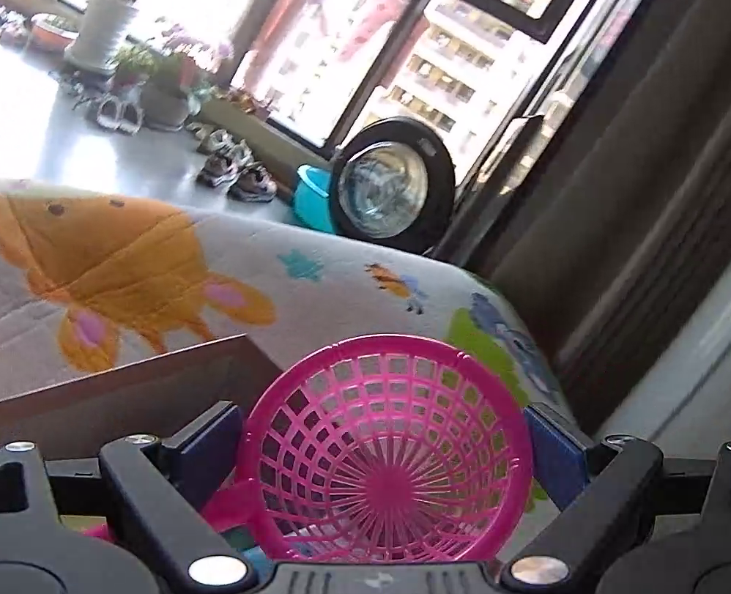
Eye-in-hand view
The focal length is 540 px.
Distance of the spot at (679,216) from the lens?
2.1 ft
Work out how far the spot at (292,12) is from the camera's viewpoint.
8.0 ft
Find the distance between the spot at (108,102) and the camera.
6.7 ft
